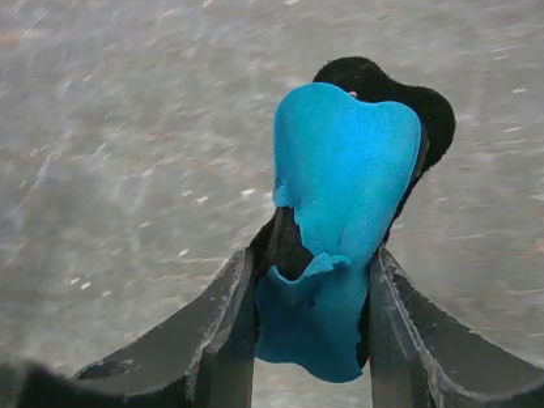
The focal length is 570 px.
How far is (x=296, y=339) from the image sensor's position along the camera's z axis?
0.134m

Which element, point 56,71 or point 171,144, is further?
point 56,71

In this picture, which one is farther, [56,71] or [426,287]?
[56,71]

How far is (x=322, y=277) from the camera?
0.420 feet

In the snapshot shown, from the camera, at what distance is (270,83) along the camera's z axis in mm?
351

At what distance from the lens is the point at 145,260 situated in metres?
0.313

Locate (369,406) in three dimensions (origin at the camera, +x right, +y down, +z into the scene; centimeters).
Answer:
(4.5, 9.2, 25.5)

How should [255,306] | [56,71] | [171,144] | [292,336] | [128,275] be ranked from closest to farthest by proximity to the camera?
[255,306] < [292,336] < [128,275] < [171,144] < [56,71]

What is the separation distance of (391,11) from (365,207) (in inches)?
10.64

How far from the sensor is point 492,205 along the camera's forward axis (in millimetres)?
285

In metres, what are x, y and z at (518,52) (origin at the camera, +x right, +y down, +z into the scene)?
(0.147, -0.090, 0.324)

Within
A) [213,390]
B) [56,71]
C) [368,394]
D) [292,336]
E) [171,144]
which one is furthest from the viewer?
[56,71]

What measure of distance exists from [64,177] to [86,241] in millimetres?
49

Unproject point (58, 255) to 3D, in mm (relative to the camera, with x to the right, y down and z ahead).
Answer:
(-118, 29, 326)

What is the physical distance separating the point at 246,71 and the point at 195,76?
0.033 metres

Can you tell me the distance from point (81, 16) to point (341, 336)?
35.9 centimetres

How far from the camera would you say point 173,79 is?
368 mm

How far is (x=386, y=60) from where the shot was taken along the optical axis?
0.341 meters

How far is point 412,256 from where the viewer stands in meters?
0.282

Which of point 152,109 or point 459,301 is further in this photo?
point 152,109

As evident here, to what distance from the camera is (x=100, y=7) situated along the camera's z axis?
16.27 inches

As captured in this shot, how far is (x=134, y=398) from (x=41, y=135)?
358 mm

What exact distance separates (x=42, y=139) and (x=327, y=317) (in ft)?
0.956
